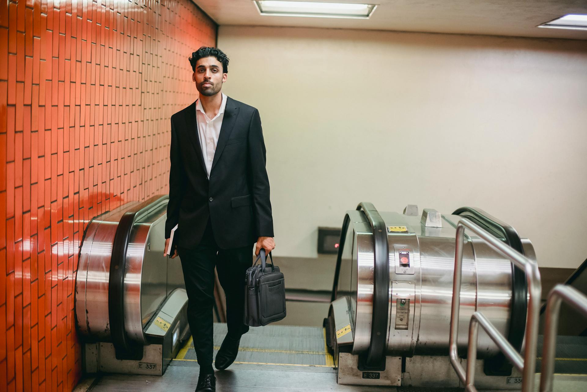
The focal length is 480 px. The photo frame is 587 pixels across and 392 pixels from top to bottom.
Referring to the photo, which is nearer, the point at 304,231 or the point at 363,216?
the point at 363,216

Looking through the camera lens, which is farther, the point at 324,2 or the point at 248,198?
the point at 324,2

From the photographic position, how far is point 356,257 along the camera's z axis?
306 cm

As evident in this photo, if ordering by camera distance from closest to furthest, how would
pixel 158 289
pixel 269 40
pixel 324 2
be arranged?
pixel 158 289 → pixel 324 2 → pixel 269 40

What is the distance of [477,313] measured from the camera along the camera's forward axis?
7.27 feet

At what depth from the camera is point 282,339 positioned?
379 cm

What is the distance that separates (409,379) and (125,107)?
8.49ft

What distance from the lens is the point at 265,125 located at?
6.43 metres

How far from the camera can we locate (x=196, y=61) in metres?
2.53

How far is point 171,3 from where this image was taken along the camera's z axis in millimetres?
4133

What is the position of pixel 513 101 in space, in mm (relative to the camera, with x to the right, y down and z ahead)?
(2901, -1248, 6328)

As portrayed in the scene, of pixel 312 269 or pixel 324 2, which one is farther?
pixel 312 269

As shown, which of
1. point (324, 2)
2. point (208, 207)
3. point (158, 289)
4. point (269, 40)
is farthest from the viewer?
point (269, 40)

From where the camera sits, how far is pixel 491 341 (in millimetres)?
2836

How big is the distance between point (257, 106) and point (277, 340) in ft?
11.7

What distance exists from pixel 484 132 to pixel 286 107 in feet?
8.69

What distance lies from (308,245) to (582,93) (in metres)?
4.13

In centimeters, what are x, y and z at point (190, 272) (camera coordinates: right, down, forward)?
(-56, 42, 261)

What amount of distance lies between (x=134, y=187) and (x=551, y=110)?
17.9 ft

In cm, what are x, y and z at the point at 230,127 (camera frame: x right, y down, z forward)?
(-33, -36, 255)

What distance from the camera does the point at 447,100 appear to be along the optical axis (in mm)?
6320

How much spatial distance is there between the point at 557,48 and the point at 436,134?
1.89 meters

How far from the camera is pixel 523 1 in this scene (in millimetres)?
4195
